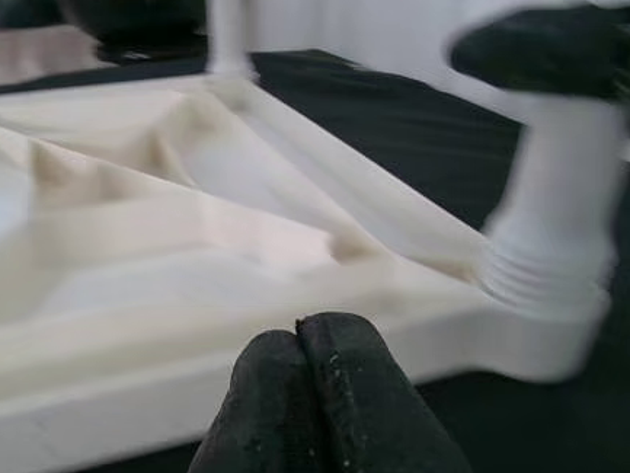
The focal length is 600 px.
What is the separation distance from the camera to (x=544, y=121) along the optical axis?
0.712ft

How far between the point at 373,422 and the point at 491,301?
0.628 feet

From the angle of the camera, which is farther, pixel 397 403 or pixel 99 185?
pixel 99 185

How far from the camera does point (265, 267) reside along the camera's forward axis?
30.4 centimetres

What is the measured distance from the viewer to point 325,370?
77 millimetres

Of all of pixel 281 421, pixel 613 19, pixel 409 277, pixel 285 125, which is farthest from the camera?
pixel 285 125

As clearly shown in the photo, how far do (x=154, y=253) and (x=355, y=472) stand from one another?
10.63 inches

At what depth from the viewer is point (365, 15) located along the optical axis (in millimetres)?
860

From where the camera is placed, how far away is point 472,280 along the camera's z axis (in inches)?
10.36

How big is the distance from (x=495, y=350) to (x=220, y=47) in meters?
0.458

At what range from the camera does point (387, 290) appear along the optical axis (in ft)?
0.818

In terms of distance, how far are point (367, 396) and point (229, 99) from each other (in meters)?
0.544

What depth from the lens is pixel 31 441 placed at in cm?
18.3

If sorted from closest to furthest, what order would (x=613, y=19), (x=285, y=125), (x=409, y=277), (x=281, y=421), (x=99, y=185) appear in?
1. (x=281, y=421)
2. (x=613, y=19)
3. (x=409, y=277)
4. (x=99, y=185)
5. (x=285, y=125)

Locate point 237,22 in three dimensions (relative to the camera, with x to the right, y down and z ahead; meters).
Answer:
(-0.076, -0.210, 0.597)

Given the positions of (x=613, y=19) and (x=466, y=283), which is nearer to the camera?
(x=613, y=19)

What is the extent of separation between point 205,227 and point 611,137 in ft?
0.635

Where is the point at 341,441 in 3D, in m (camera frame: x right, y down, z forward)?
(0.003, 0.023, 0.065)

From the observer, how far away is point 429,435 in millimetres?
65

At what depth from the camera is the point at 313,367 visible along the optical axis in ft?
0.262

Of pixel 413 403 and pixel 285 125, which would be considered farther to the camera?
pixel 285 125

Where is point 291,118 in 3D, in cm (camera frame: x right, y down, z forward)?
(-1.9, -9.4, 48.8)
